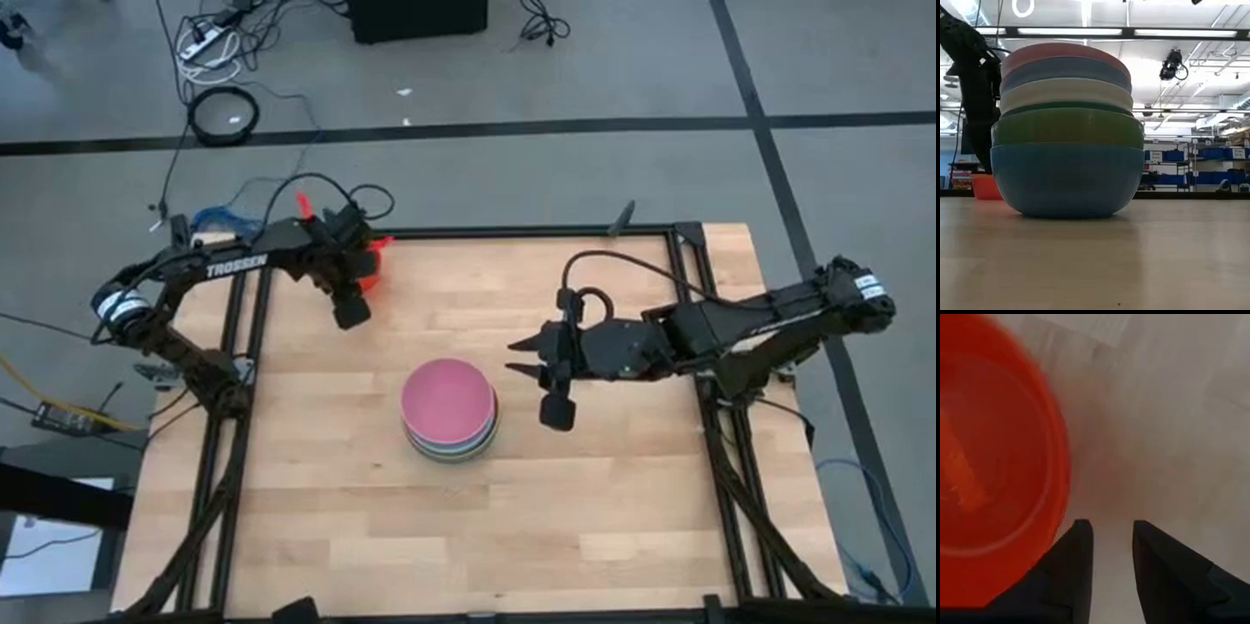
Distance from pixel (1154, 529) to pixel (1158, 414) (m)? Tell me briefly.
Just about 0.073 meters.

how far pixel (989, 524) from pixel (945, 589)
In m, please. Tell me briefly.
Straight line: 0.034 meters.

Can you estimate how far pixel (1115, 414) is from pixel (1085, 443) (m)? Tell me briefly.
Around 0.019 meters, point to point.

For pixel (1035, 329) and pixel (1154, 529), which is farther from the camera? Answer in a sentence.
Pixel (1035, 329) is the more distant one.

